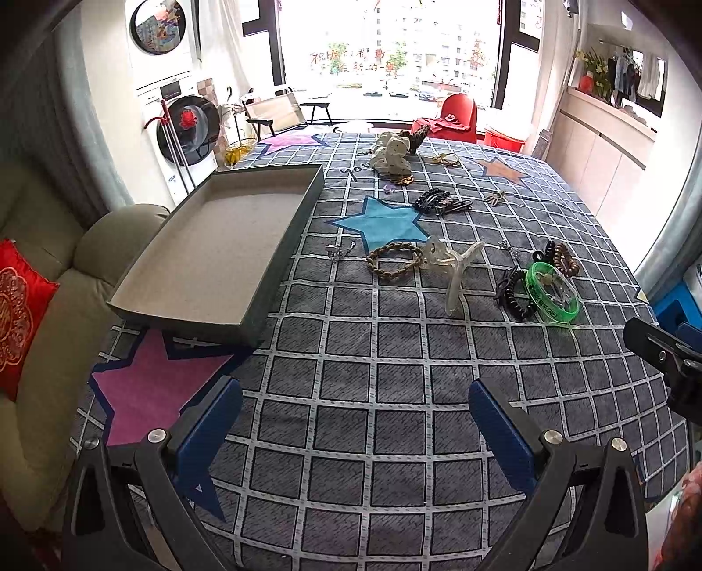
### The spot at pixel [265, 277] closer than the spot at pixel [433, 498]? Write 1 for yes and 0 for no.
0

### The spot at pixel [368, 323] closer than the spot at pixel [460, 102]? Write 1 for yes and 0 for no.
1

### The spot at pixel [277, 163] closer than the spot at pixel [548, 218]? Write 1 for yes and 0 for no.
0

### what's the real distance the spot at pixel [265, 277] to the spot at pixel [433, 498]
22.2 cm

